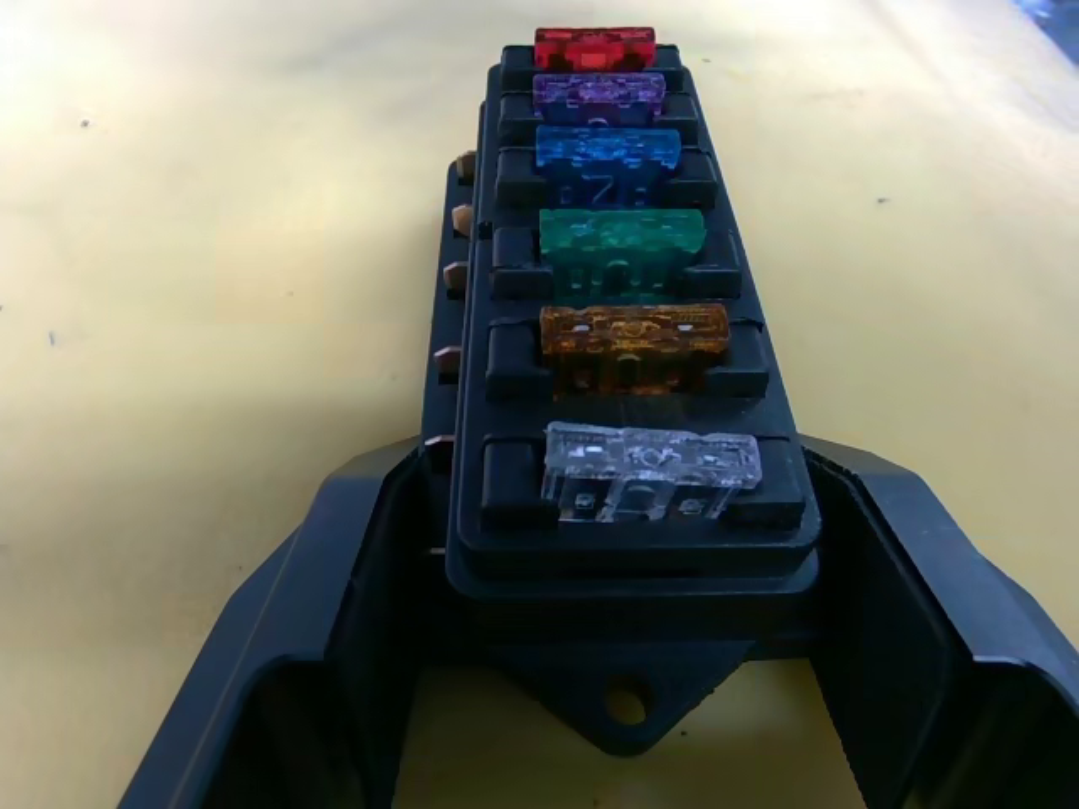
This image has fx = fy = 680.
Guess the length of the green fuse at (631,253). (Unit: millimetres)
roughly 20 mm
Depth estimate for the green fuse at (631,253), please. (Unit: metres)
roughly 0.09 m
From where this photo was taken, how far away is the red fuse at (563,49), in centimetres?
roughly 12 cm
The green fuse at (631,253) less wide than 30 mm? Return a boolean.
true
